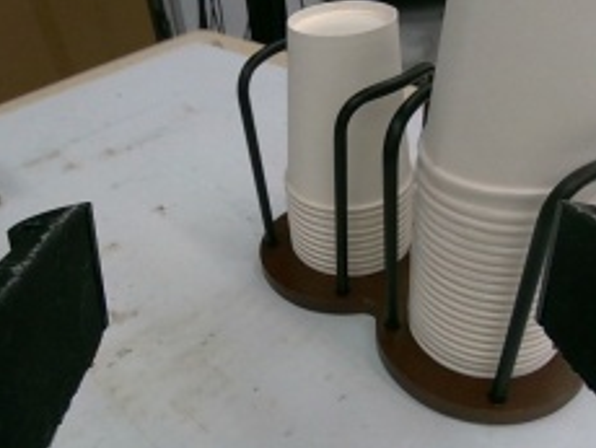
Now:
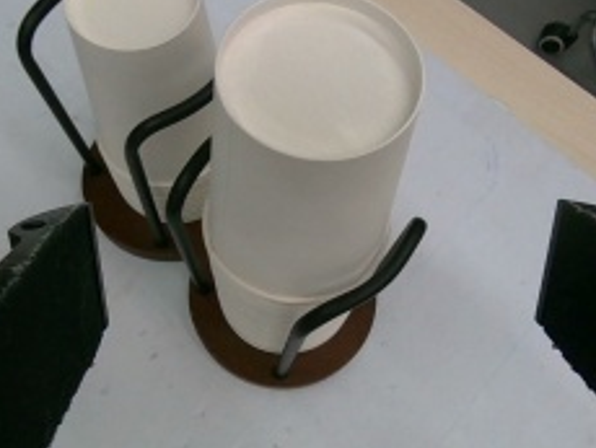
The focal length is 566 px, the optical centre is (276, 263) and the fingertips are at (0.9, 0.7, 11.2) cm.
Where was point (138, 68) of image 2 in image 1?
[350, 52]
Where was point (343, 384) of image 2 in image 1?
[578, 420]
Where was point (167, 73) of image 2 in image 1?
[373, 61]
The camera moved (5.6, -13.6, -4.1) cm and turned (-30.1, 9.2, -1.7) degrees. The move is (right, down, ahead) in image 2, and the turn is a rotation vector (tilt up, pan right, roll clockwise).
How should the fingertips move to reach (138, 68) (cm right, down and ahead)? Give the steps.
Same point in image 1: (350, 52)
Lens distortion: small
Corrected for the turn = (350, 52) rotated by (30.1, -9.2, 1.7) degrees = (284, -416)
Parallax in y = -416 - 68 = -484 px
Pixels from centre = -416 - 263 = -679 px
Depth = (focal length × move down - pixels from centre × move ahead) / parallax = (566 × (-13.6) - (-679) × (-4.1)) / (-484) = (-7697.6 - 2783.9) / (-484) = -10481.5 / (-484) = 21.7 cm
Right of the camera = (x - centre x) × depth / focal length = (138 - 276) × 21.7 / 566 = -5.3 cm
Down from the camera = (y - centre y) × depth / focal length = (68 - 263) × 21.7 / 566 = -7.5 cm
From the fingertips = (right, down, depth) - fingertips = (-5.3, -7.5, 21.7) - (0.9, 0.7, 11.2) = (-6.2, -8.2, 10.5) cm
Would closing now pinch that exact spot? no
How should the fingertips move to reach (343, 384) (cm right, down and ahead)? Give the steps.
Same point in image 1: (578, 420)
Lens distortion: small
Corrected for the turn = (578, 420) rotated by (30.1, -9.2, 1.7) degrees = (467, 122)
Parallax in y = 122 - 384 = -262 px
Pixels from centre = 122 - 263 = -141 px
Depth = (focal length × move down - pixels from centre × move ahead) / parallax = (566 × (-13.6) - (-141) × (-4.1)) / (-262) = (-7697.6 - 578.1) / (-262) = -8275.7 / (-262) = 31.6 cm
Right of the camera = (x - centre x) × depth / focal length = (343 - 276) × 31.6 / 566 = 3.7 cm
Down from the camera = (y - centre y) × depth / focal length = (384 - 263) × 31.6 / 566 = 6.8 cm
From the fingertips = (right, down, depth) - fingertips = (3.7, 6.8, 31.6) - (0.9, 0.7, 11.2) = (2.8, 6.1, 20.4) cm
Would closing now pinch that exact spot? no
